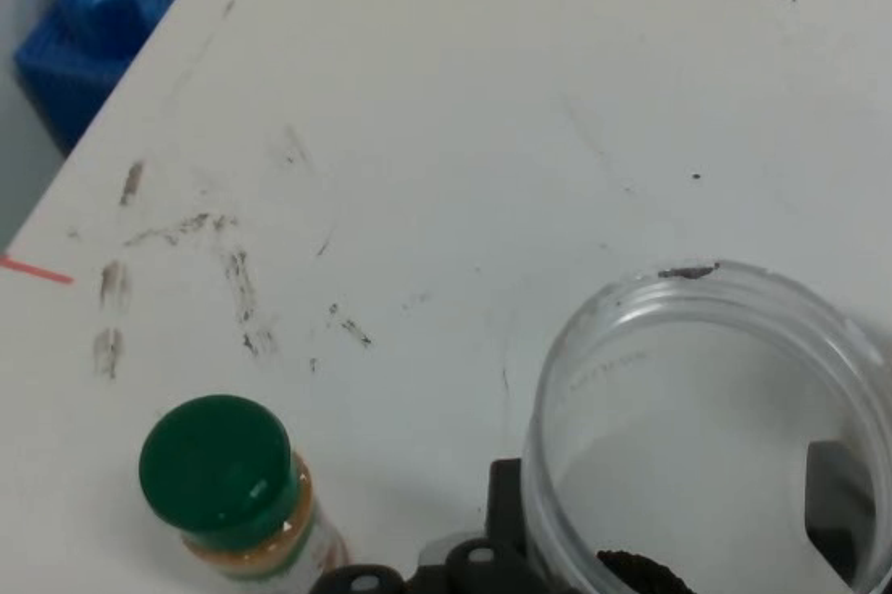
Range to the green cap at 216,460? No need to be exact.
The green cap at 216,460 appears at a camera distance of 24 centimetres.
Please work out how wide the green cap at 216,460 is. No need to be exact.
A gripper closing on the green cap at 216,460 needs an opening of about 4 centimetres.
